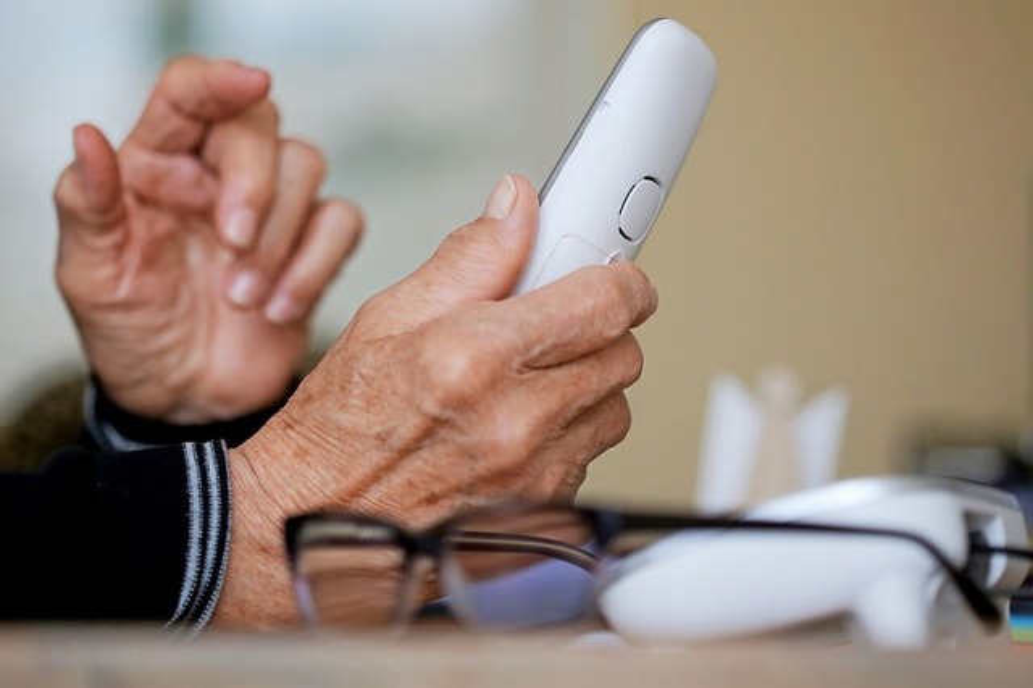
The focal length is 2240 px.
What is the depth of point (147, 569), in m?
0.77
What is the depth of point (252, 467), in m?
0.81
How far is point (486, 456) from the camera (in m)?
0.79
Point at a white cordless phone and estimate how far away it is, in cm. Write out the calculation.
Position in the image: (623, 155)
Endpoints: (523, 291), (691, 33)
Size in the image = sqrt((691 - 523)**2 + (291 - 33)**2) = 308 px
True size ~ 11.4 cm
Depth = focal length * true size / size in the image = 2240 * 11.4 / 308 = 82.9 cm
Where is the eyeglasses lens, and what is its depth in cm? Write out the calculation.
Position in the image: (522, 569)
Endpoints: (443, 572), (596, 564)
Size in the image = sqrt((596 - 443)**2 + (572 - 564)**2) = 153 px
True size ~ 4.3 cm
Depth = focal length * true size / size in the image = 2240 * 4.3 / 153 = 63.0 cm
